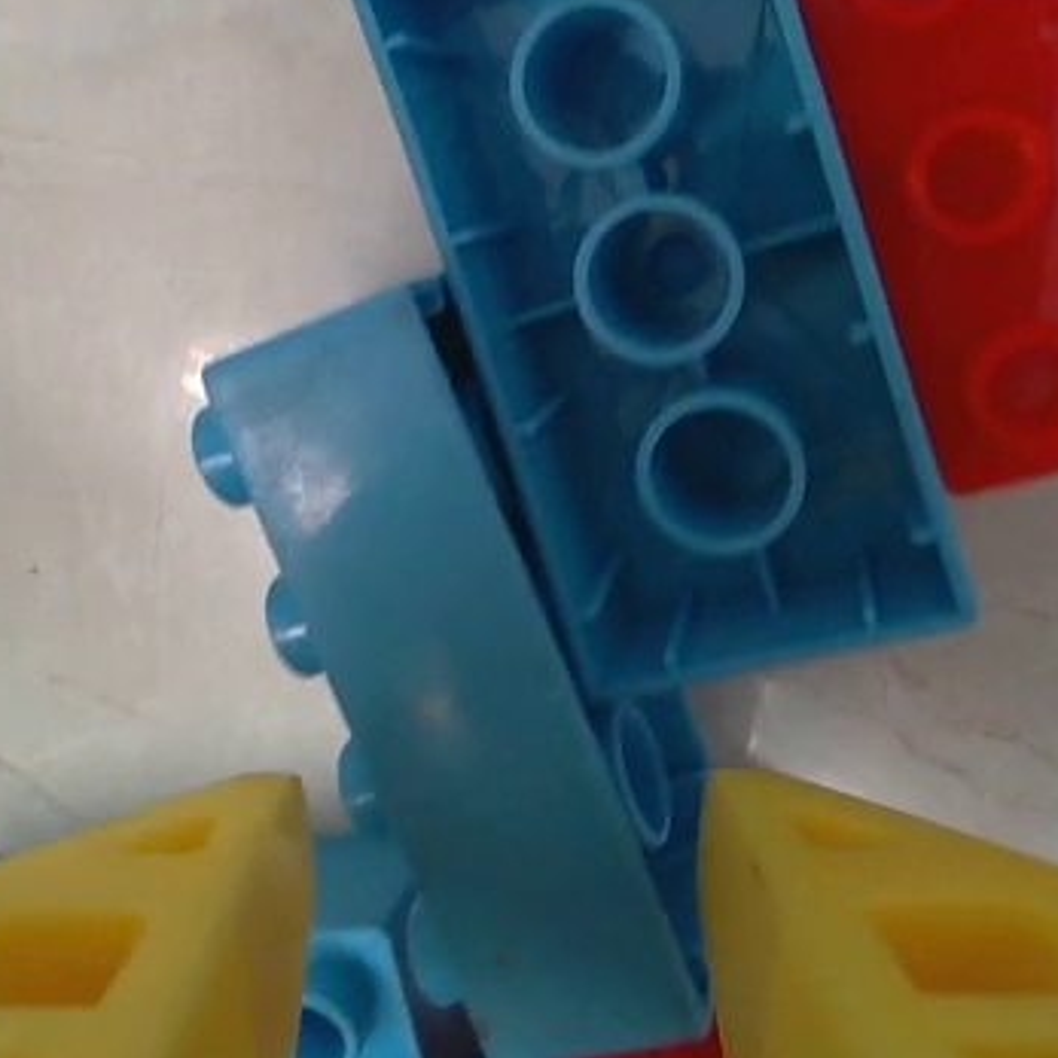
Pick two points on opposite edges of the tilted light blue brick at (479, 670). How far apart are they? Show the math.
True size: about 6.2 cm
Opposite edges: (327, 319), (643, 1046)
Size in pixels = sqrt((643 - 327)^2 + (1046 - 319)^2) = 793 px
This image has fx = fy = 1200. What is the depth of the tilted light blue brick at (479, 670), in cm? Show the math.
Depth = focal length * true size / size in pixels = 1200 * 6.2 / 793 = 9.4 cm
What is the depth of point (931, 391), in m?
0.092
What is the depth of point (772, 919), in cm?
6.9
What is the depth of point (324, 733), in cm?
13.3
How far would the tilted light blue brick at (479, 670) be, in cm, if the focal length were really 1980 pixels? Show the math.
Depth = focal length * true size / size in pixels = 1980 * 6.2 / 793 = 15.5 cm
